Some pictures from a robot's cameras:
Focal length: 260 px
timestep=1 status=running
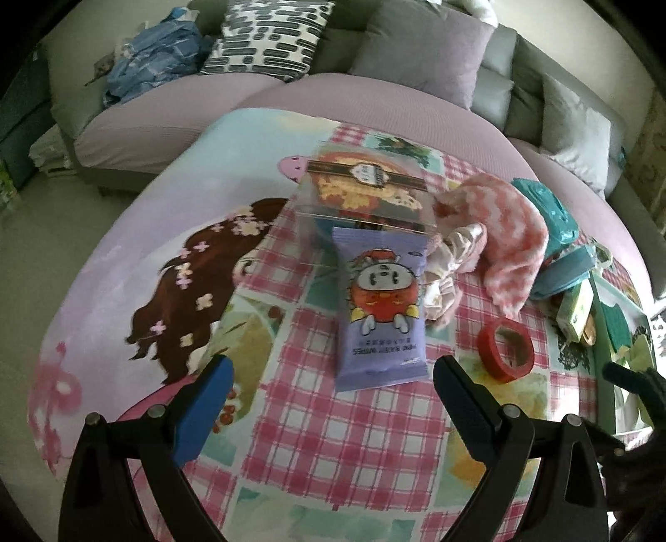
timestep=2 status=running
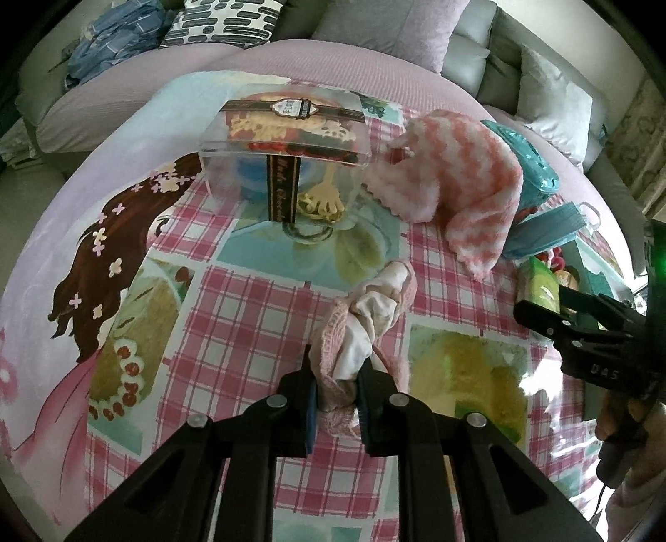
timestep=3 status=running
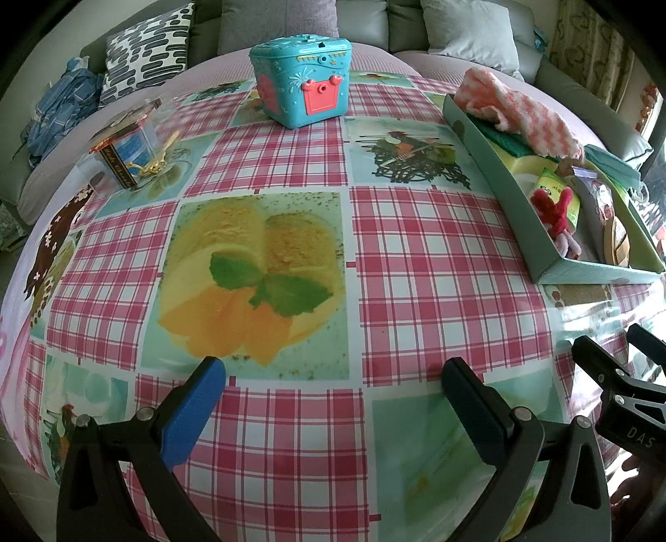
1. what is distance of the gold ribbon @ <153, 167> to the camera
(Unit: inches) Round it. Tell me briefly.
That's 7 inches.
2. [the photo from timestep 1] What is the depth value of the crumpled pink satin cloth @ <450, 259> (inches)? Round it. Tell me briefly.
6 inches or so.
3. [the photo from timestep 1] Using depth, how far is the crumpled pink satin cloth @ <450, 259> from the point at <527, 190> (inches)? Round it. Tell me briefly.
5 inches or so.
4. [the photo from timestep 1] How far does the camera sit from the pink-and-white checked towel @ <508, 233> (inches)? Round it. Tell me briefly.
Maybe 6 inches.
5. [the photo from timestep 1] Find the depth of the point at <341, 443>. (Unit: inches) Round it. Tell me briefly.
The point at <341, 443> sits about 5 inches away.
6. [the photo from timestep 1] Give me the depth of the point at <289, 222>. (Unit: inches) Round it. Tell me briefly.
Roughly 9 inches from the viewpoint.
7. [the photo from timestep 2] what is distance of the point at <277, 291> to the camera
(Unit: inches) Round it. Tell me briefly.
6 inches from the camera.
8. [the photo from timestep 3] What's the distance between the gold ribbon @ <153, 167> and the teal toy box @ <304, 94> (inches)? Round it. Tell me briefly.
Just about 6 inches.
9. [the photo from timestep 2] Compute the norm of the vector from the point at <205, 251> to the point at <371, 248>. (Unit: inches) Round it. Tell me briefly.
~4 inches
